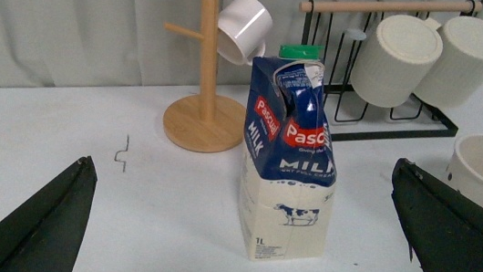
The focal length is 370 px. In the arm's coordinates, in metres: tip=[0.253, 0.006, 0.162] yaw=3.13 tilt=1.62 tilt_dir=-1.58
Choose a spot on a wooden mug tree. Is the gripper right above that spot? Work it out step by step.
Wooden mug tree: pixel (207, 51)
Going straight down, the gripper lands: below the picture
Gap right in the picture ~ -0.001 m
Gap up in the picture ~ 0.338 m
Picture right, in the arm's axes = (cos(yaw), sin(yaw)) = (cos(3.13), sin(3.13)) = (-1.000, 0.012)
Picture up, in the arm's axes = (-sin(yaw), cos(yaw)) = (-0.012, -1.000)
Move = gap right * picture right + gap up * picture up = -0.001 * (-1.000, 0.012) + 0.338 * (-0.012, -1.000) = (-0.003, -0.338) m
Goal = tip + move = (0.253, 0.006) + (-0.003, -0.338) = (0.250, -0.332) m
Length of the move = sqrt((-0.003)**2 + (-0.338)**2) = 0.338 m
Lined up (within 0.02 m)? 0.338 >= 0.02, so no
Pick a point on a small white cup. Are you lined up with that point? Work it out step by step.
Small white cup: pixel (242, 28)
Going straight down, the gripper lands: below the picture
Gap right in the picture ~ 0.043 m
Gap up in the picture ~ 0.353 m
Picture right, in the arm's axes = (cos(yaw), sin(yaw)) = (cos(3.13), sin(3.13)) = (-1.000, 0.012)
Picture up, in the arm's axes = (-sin(yaw), cos(yaw)) = (-0.012, -1.000)
Move = gap right * picture right + gap up * picture up = 0.043 * (-1.000, 0.012) + 0.353 * (-0.012, -1.000) = (-0.047, -0.352) m
Goal = tip + move = (0.253, 0.006) + (-0.047, -0.352) = (0.206, -0.346) m
Length of the move = sqrt((-0.047)**2 + (-0.352)**2) = 0.355 m
Lined up (within 0.02 m)? 0.355 >= 0.02, so no
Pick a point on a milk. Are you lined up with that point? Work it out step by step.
Milk: pixel (289, 162)
Going straight down, the gripper lands: below the picture
Gap right in the picture ~ 0.058 m
Gap up in the picture ~ 0.133 m
Picture right, in the arm's axes = (cos(yaw), sin(yaw)) = (cos(3.13), sin(3.13)) = (-1.000, 0.012)
Picture up, in the arm's axes = (-sin(yaw), cos(yaw)) = (-0.012, -1.000)
Move = gap right * picture right + gap up * picture up = 0.058 * (-1.000, 0.012) + 0.133 * (-0.012, -1.000) = (-0.060, -0.132) m
Goal = tip + move = (0.253, 0.006) + (-0.060, -0.132) = (0.193, -0.126) m
Length of the move = sqrt((-0.060)**2 + (-0.132)**2) = 0.145 m
Lined up (within 0.02 m)? 0.145 >= 0.02, so no
